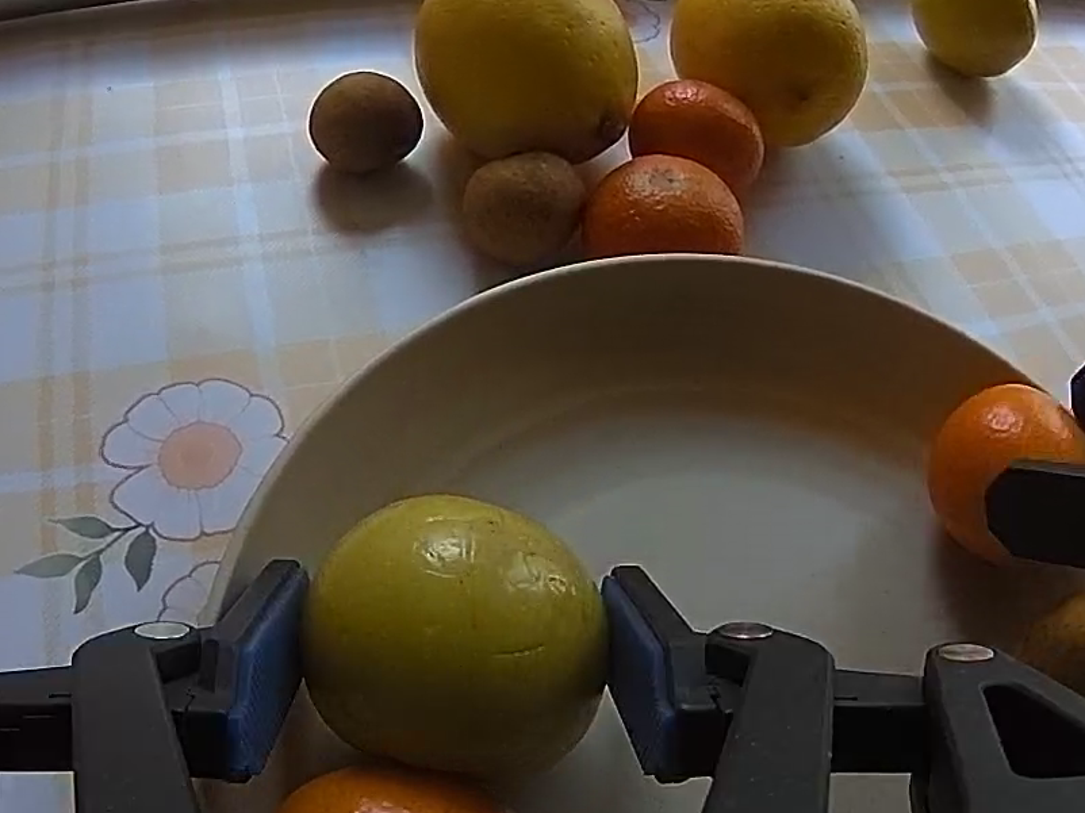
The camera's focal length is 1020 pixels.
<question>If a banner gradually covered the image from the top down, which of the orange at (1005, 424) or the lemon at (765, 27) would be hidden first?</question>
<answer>the lemon</answer>
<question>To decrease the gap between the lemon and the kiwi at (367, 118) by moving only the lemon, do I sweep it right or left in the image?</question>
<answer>left</answer>
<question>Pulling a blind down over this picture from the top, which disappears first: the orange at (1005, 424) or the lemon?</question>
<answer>the lemon</answer>
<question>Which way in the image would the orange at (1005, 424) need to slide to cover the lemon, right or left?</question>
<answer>left</answer>
